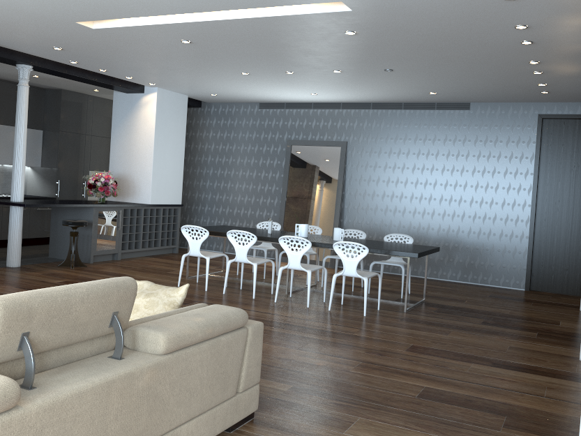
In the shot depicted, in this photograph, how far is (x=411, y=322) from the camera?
689 centimetres

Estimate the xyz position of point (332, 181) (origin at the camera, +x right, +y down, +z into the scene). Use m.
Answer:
(0.76, -0.66, 11.24)

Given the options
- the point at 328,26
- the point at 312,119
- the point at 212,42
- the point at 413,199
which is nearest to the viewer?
the point at 328,26

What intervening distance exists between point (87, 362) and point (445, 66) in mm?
6086

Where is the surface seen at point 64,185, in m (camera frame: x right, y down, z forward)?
(-4.41, -0.64, 11.99)

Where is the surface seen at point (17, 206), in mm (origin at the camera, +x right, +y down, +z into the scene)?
(-3914, -160, 8800)

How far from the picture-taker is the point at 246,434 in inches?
139

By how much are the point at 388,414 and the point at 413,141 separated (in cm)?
731

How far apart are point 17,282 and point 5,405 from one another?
6090 mm

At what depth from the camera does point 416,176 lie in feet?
35.0

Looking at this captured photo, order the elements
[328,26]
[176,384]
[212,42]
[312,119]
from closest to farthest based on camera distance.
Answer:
1. [176,384]
2. [328,26]
3. [212,42]
4. [312,119]

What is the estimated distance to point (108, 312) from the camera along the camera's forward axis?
9.06ft

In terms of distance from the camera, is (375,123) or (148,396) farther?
(375,123)

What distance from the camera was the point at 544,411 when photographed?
428 cm

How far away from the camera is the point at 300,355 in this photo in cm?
525

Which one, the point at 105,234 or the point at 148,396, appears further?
the point at 105,234

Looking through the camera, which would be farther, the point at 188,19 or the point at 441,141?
the point at 441,141

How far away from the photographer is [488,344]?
6092mm

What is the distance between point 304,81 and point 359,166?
95.8 inches

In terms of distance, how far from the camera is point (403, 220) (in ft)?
35.4

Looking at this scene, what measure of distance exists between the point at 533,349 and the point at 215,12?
449cm

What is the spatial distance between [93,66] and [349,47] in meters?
4.24

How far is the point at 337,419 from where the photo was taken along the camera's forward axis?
386 centimetres
